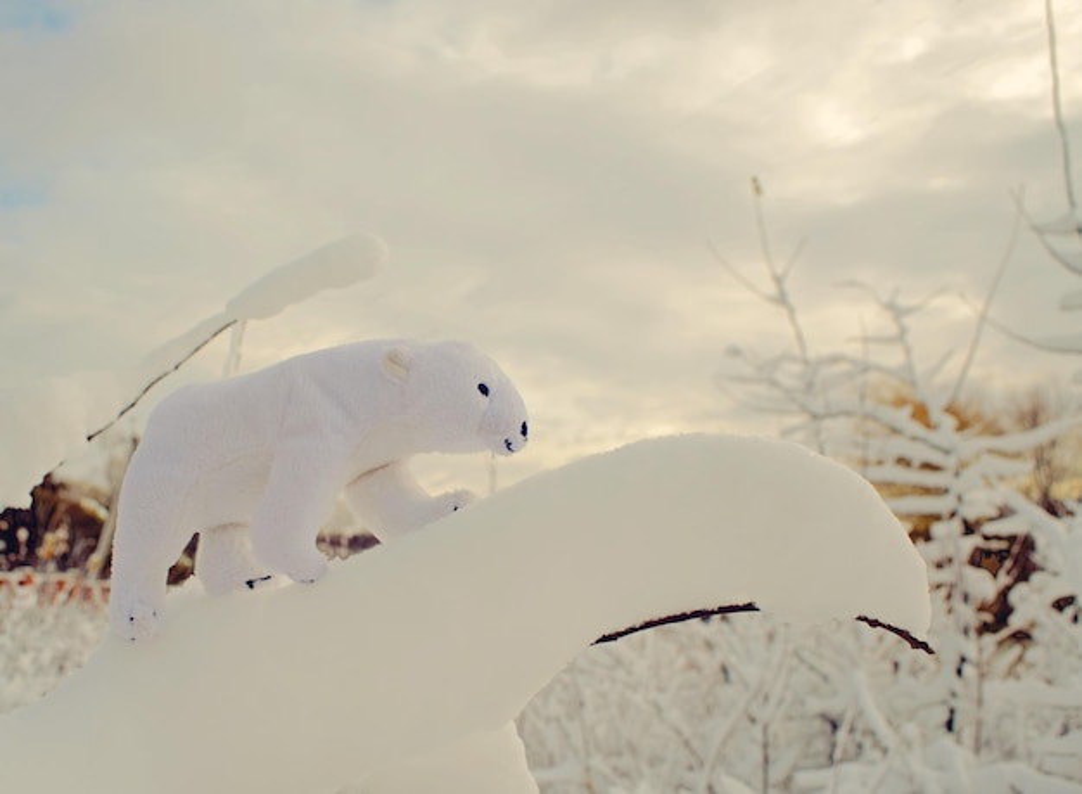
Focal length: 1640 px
What is the length of the white polar bear toy at <299, 464> at its widest or tallest, whichever is longer (inches)? approx. 7.3 inches
The white polar bear toy at <299, 464> is how far from the camera (inches)? approx. 27.2 inches
